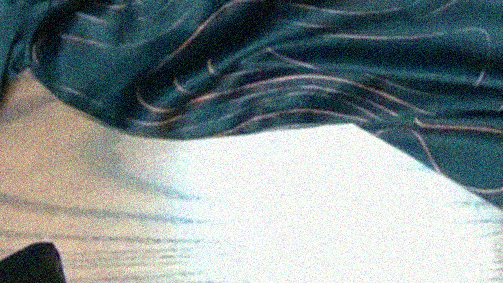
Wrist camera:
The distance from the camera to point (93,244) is 35.5 centimeters.
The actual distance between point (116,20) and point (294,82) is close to 9.1 centimeters.
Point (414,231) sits 31.0 centimeters from the camera.
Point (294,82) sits 29.0 centimeters from the camera.
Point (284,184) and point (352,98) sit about 6.1 centimeters from each other.
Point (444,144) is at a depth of 29.0 centimeters.
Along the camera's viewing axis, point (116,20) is 29.5 centimeters out.
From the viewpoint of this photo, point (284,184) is 31.9 centimeters away.
